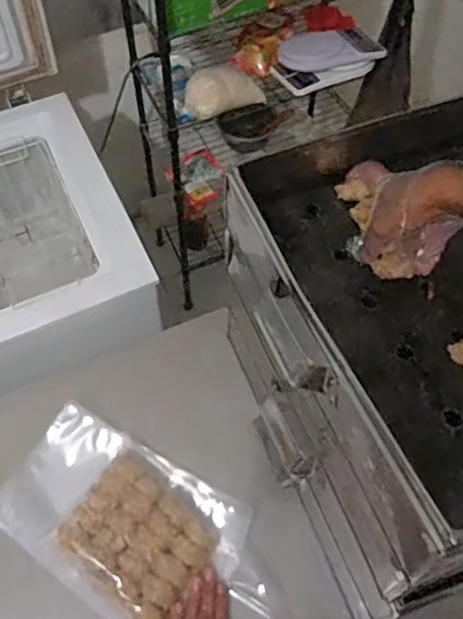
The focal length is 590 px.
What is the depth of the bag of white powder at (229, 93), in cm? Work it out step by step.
Edge pixels: (184, 112), (261, 87)
Physical size ≈ 17.8 cm
Size in the image = √((261 − 184)² + (112 − 87)²) = 81 px
Distance = focal length × physical size ÷ size in the image = 590 × 17.8 ÷ 81 = 129.7 cm
